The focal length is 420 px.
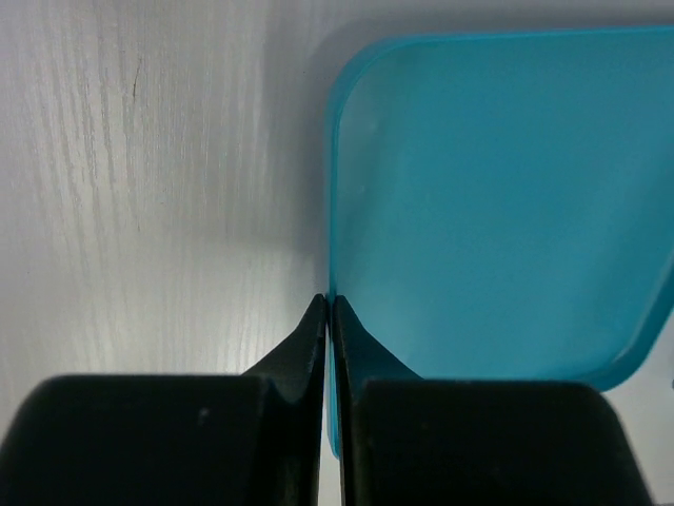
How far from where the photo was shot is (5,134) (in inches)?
4.82

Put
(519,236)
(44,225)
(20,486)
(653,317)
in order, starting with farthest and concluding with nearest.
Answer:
(653,317)
(519,236)
(44,225)
(20,486)

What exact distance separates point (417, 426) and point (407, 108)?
4.89 inches

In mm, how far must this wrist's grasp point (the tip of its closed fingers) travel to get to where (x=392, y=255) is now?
36

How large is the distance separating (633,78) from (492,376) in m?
0.151

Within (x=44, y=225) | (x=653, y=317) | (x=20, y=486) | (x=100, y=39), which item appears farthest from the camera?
(x=653, y=317)

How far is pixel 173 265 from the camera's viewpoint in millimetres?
155

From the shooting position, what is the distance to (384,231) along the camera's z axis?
0.160 meters

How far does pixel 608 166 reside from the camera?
166 millimetres

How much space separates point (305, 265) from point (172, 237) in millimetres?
51

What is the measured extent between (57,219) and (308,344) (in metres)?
0.101

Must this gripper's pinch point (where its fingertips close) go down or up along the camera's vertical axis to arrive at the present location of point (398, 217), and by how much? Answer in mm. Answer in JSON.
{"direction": "up", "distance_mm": 33}

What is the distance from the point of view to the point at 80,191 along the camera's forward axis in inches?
5.31

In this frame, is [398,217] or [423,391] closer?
[423,391]

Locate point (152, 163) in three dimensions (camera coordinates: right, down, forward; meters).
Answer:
(-0.061, -0.030, 0.135)

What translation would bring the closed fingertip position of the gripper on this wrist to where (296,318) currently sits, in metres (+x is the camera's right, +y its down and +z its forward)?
(-0.015, 0.009, 0.030)

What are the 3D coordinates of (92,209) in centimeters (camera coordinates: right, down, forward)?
(-8.3, -1.6, 13.9)

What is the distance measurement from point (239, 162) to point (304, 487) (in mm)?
104

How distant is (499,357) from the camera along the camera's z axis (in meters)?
0.215

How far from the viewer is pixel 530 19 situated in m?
0.133

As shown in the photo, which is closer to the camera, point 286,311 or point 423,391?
point 423,391

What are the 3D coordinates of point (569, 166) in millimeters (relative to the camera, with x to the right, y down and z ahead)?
(92, -35, 163)

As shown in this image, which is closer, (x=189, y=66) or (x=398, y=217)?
(x=189, y=66)

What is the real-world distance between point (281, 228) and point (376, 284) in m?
0.046

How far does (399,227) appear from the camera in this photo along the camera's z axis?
0.161 meters

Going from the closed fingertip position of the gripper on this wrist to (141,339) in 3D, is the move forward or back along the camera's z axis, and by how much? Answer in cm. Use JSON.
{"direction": "forward", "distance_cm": 2.1}

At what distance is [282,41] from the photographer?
0.124m
